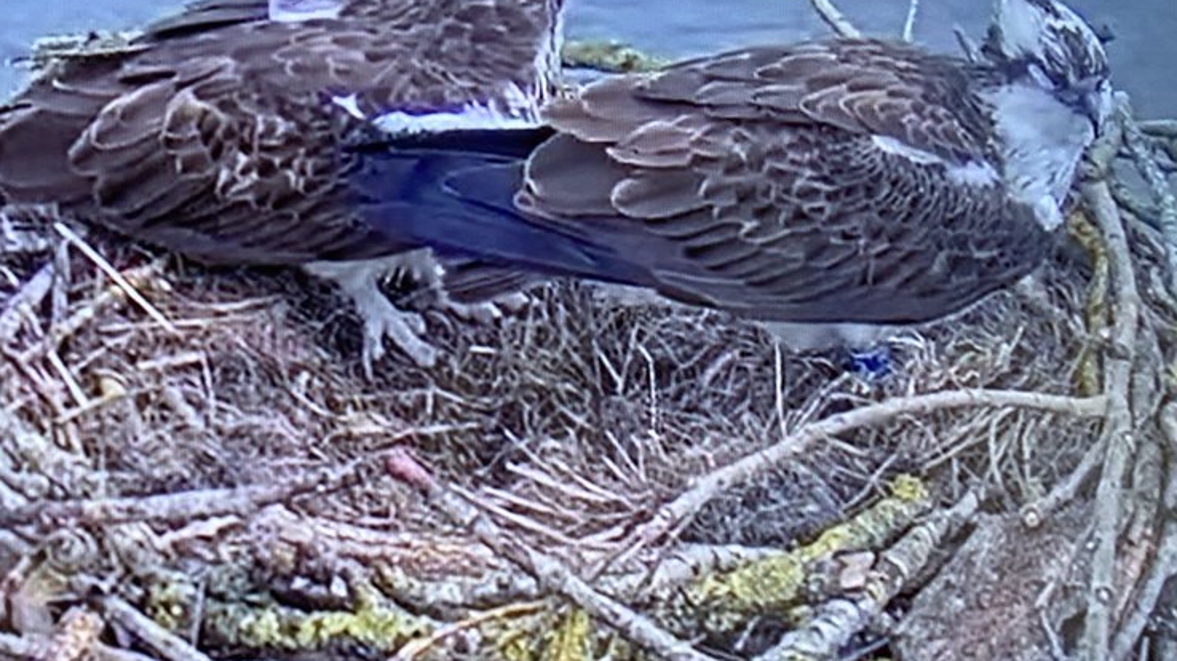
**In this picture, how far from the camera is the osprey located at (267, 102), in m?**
Depth: 1.947 meters.

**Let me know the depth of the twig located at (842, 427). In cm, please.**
About 178.8 centimeters.

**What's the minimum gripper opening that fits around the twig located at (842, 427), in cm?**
Looks like 1.4 centimeters.

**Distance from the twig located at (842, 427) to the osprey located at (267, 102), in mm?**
Around 443 millimeters, point to point.

